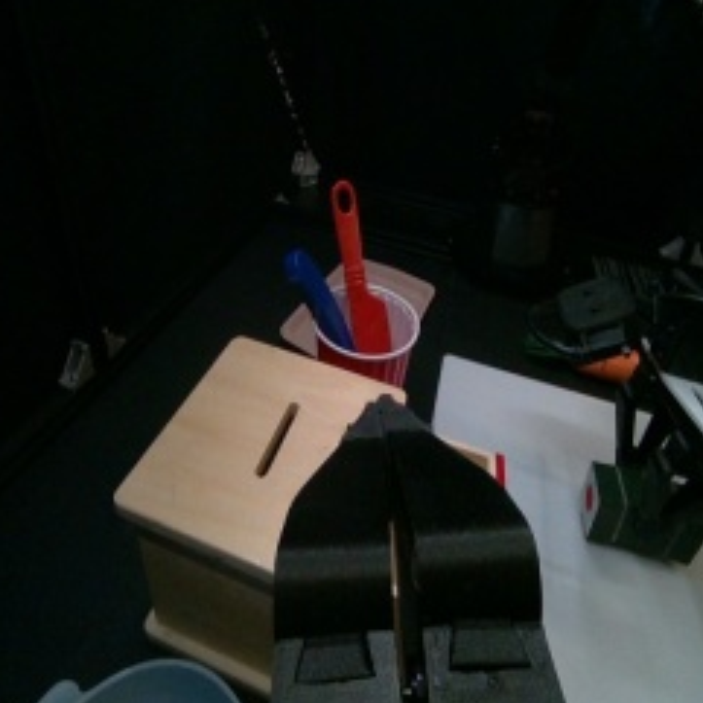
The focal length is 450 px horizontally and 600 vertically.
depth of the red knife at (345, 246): 387 mm
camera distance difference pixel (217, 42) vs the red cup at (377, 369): 199 mm
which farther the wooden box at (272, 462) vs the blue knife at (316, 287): the blue knife
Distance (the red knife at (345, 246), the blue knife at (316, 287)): 55 mm
